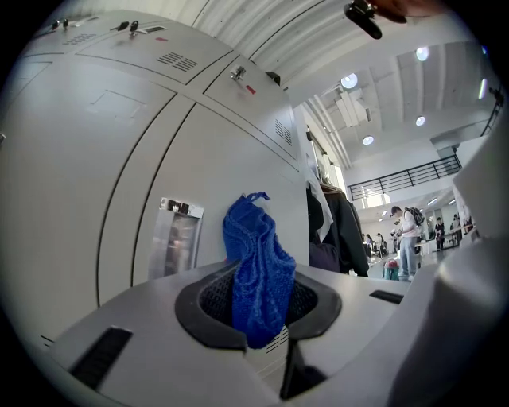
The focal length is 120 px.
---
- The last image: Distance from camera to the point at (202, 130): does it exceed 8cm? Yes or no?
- Yes.
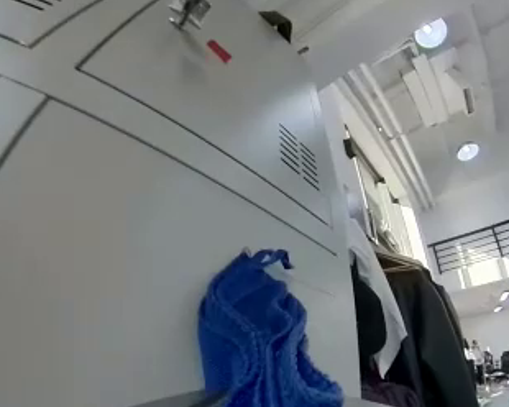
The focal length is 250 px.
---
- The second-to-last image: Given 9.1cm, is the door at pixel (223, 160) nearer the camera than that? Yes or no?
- No.
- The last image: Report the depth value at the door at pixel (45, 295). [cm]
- Roughly 7.0cm.
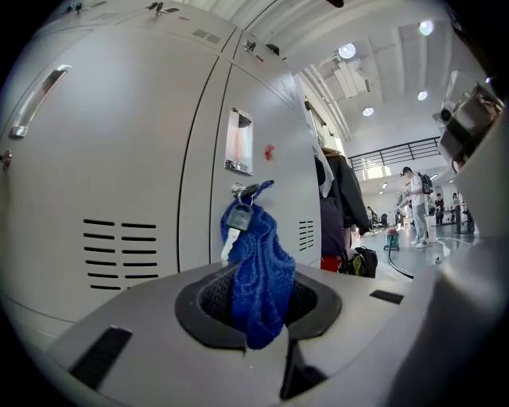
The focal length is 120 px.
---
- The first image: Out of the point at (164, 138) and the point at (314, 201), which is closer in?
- The point at (164, 138).
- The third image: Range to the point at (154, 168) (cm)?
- Roughly 8.6cm.
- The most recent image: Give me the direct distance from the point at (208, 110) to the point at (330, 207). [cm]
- Roughly 73.6cm.
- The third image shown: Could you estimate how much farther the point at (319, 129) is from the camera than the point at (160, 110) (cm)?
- Roughly 328.6cm.
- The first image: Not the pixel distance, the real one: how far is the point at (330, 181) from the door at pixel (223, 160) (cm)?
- Roughly 402.4cm.
